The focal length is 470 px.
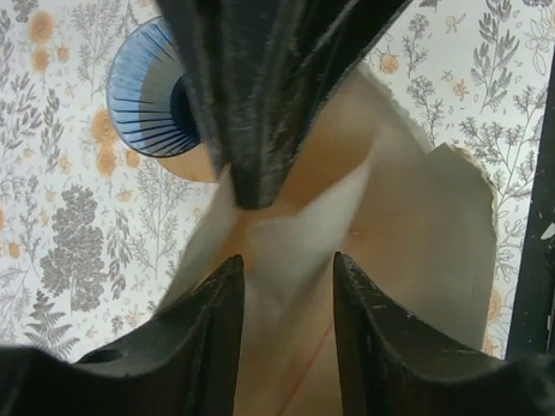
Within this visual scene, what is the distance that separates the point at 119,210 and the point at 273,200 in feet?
1.56

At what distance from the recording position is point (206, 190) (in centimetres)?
51.6

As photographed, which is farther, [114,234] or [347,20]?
[114,234]

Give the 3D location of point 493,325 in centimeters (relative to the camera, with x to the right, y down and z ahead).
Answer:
(19.0, 10.3, 40.5)

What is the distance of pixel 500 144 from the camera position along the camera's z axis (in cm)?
40.5

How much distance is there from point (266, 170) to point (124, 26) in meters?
0.53

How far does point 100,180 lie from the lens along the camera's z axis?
57.0 cm

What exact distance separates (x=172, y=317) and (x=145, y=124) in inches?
10.49

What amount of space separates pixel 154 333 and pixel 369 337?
0.132ft

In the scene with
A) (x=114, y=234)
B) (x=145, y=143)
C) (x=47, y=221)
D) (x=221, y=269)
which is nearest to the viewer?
(x=221, y=269)

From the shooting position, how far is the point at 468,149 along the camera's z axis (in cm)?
41.5

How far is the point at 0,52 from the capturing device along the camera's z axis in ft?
2.09

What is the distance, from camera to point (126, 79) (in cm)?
33.2

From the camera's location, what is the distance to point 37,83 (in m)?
0.61

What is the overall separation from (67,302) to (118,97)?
35.7cm

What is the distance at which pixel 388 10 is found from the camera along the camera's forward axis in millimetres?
103

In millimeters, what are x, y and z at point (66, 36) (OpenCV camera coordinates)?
(-264, -214, 593)

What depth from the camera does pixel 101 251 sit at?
56.8 cm

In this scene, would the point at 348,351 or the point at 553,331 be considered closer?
the point at 348,351

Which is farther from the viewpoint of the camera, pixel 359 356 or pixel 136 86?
pixel 136 86

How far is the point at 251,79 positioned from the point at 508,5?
41.3 centimetres

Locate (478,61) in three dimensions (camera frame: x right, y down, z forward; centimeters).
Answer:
(18.0, -13.1, 41.2)

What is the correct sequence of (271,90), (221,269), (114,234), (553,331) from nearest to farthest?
(271,90)
(221,269)
(553,331)
(114,234)
